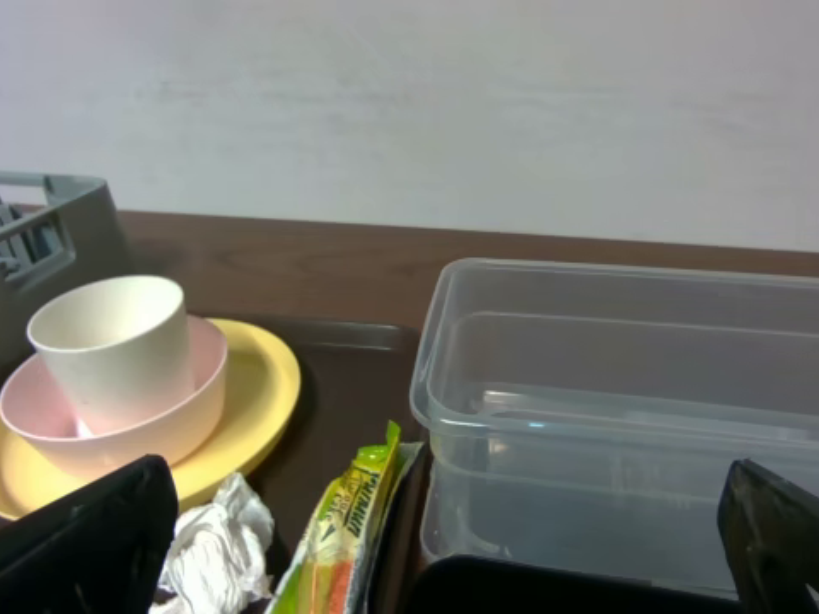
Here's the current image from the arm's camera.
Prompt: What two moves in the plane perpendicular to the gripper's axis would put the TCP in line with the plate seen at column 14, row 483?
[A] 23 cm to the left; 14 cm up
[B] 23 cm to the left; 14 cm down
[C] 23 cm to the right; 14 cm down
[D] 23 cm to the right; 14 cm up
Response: [B]

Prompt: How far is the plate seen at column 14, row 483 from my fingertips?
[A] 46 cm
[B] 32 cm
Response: [B]

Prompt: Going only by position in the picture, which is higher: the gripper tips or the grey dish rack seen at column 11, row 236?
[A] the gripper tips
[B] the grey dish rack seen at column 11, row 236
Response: [B]

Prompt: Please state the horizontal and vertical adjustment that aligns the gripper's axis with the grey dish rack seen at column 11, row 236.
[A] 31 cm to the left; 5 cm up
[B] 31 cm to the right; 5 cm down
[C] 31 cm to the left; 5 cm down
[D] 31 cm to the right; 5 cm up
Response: [C]

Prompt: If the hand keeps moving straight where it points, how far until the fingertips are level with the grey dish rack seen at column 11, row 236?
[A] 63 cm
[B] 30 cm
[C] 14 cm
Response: [B]

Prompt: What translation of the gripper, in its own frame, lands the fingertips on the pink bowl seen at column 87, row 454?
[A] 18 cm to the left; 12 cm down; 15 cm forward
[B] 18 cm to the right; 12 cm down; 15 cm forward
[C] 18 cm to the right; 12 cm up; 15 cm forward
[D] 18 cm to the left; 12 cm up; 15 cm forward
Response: [A]

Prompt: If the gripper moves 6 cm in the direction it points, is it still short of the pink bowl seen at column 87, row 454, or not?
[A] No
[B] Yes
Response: [B]

